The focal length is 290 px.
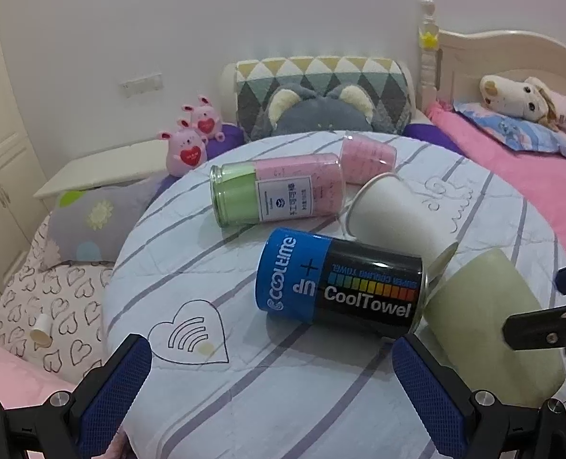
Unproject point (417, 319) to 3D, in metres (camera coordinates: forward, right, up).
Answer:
(0.168, 0.086, -0.056)

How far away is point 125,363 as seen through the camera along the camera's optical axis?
0.265 ft

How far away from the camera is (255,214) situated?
0.959 feet

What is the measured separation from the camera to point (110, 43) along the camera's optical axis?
1.020 metres

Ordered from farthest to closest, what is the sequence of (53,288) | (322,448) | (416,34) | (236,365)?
(416,34) > (53,288) > (236,365) > (322,448)

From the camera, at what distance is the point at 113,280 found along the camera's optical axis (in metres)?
0.270

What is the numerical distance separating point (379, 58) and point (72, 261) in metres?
1.486

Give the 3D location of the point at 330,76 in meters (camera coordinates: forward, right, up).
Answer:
(0.986, 0.181, 0.574)

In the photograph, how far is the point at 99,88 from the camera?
3.854 ft

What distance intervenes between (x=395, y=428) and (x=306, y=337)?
9.3 cm

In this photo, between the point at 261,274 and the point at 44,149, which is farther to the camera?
the point at 44,149

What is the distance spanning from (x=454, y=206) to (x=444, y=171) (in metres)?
0.091

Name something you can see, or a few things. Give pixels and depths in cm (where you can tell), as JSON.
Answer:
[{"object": "pink tub", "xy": [367, 161], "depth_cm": 33.4}, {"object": "pink bed", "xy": [562, 206]}]

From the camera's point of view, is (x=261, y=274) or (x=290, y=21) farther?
(x=290, y=21)

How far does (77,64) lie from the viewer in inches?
41.97

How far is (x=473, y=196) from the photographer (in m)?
0.336

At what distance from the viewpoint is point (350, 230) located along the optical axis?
264mm

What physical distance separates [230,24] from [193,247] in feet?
3.781
